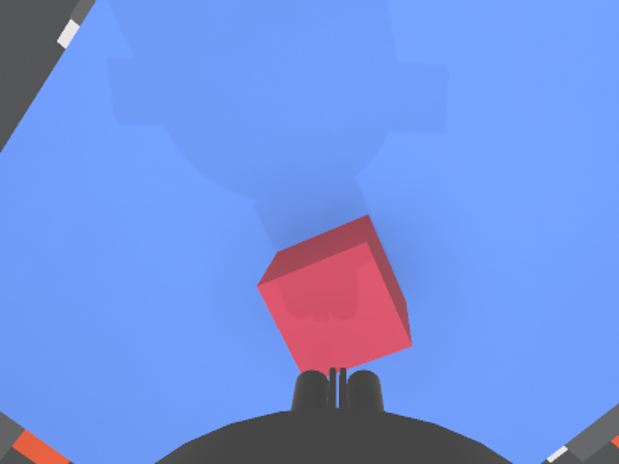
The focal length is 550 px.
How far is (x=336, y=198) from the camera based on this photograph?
18.4 centimetres

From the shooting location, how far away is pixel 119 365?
0.692 feet

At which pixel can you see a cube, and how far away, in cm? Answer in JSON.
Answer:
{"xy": [336, 299], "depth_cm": 15.7}

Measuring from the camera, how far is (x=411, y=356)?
0.642ft

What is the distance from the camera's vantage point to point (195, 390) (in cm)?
21.0

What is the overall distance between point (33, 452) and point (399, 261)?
0.17 meters

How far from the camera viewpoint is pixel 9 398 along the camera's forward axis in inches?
8.69

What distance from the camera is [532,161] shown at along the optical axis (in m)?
0.17

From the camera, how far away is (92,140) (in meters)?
0.19

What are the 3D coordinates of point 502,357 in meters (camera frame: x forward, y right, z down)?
(0.192, 0.070, 0.046)

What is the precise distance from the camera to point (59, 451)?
225 millimetres

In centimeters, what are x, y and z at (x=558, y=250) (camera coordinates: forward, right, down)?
(18.0, 8.3, 0.7)
